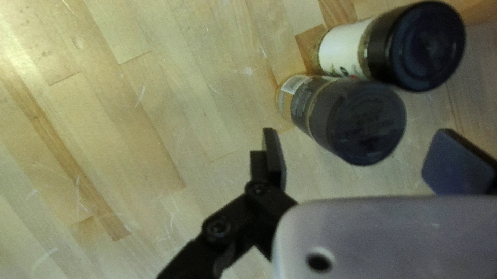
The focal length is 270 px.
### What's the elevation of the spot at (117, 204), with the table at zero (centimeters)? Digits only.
0.0

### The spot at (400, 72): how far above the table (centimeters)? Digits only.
10.7

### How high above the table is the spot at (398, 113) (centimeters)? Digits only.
11.0

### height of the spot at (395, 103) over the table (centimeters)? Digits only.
10.9

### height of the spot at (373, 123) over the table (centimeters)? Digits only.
11.0

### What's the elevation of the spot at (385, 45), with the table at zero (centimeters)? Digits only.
10.2

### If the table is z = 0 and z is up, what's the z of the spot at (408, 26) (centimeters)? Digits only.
10.4

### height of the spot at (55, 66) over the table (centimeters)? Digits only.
0.0

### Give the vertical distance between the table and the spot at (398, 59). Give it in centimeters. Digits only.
10.6

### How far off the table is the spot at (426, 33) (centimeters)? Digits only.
10.5

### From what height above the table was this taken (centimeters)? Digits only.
23.5

